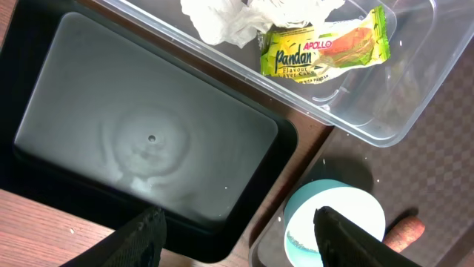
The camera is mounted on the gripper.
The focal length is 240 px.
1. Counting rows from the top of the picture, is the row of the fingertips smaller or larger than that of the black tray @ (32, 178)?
Larger.
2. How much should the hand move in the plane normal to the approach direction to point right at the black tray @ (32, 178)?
Left by 21.8 centimeters / down by 8.1 centimeters.
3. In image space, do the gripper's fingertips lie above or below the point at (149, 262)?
Above.
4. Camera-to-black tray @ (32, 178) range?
About 25.1 centimeters.
